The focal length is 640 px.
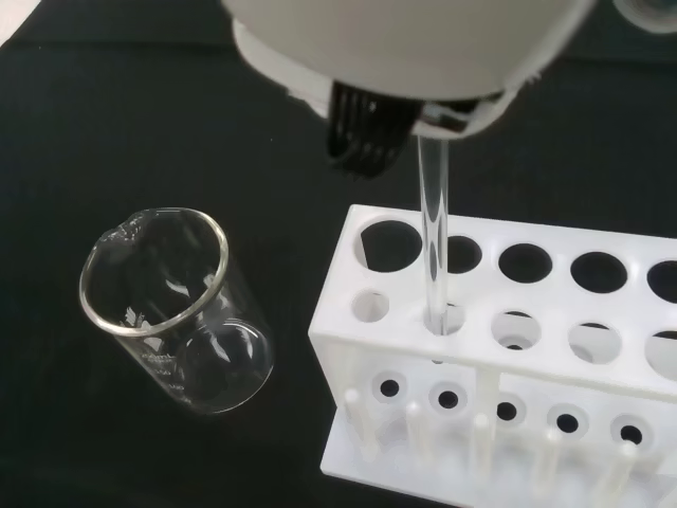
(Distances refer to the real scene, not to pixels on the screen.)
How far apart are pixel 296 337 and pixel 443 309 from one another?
13.2cm

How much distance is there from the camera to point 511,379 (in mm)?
331

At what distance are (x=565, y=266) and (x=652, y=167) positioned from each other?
177 millimetres

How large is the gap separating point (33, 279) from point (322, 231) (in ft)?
0.633

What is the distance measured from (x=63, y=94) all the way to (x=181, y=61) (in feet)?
0.332

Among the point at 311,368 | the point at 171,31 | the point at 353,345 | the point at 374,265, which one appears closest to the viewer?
the point at 353,345

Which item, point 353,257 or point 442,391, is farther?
point 442,391

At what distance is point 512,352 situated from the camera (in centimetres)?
24.8

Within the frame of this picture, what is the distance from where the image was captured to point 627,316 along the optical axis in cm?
25.1

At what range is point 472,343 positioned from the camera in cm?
25.3

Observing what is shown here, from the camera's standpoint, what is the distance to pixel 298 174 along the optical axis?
1.470 ft

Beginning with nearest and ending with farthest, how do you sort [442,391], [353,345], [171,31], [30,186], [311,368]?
[353,345] → [442,391] → [311,368] → [30,186] → [171,31]

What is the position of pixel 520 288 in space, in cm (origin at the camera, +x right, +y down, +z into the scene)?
(7.4, 1.4, 26.6)

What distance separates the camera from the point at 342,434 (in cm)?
33.0

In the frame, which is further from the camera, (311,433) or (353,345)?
(311,433)

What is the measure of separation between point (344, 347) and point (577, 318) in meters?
0.096

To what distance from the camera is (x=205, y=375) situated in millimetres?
317

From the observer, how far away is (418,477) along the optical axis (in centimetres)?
31.1

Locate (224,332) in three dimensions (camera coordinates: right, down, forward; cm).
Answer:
(-5.5, 3.7, 30.5)

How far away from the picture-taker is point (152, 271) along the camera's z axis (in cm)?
32.8

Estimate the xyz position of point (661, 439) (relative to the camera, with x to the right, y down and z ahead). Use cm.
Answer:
(14.9, 8.6, 30.3)

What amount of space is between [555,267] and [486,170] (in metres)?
0.164
